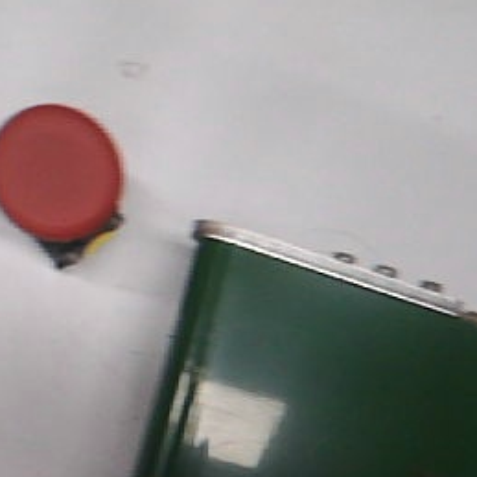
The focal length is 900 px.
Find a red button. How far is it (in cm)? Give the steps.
Position in the image: (56, 177)
Edges: (6, 123), (105, 222)
Size in pixels = sqrt((105 - 6)^2 + (222 - 123)^2) = 140 px
Physical size: about 3.8 cm
Depth = focal length * physical size / size in pixels = 900 * 3.8 / 140 = 24.4 cm
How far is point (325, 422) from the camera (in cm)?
26.4
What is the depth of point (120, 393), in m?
0.327
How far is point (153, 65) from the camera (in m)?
0.331
